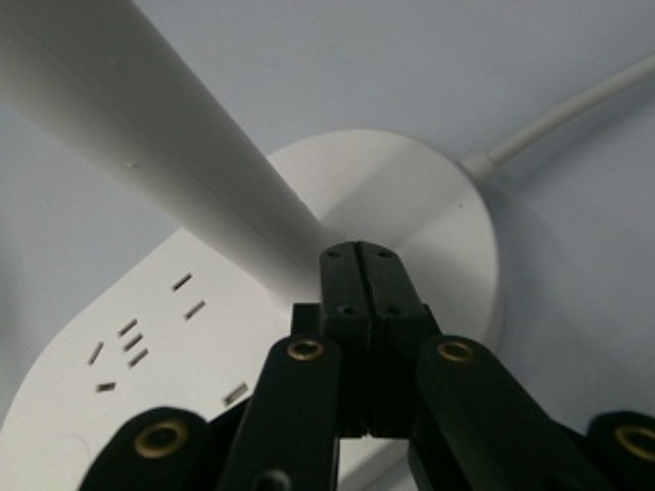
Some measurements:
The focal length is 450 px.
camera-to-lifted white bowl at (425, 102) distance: not in frame
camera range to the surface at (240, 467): 5 centimetres
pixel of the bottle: not in frame
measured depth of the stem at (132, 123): 6 centimetres
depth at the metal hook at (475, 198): not in this picture
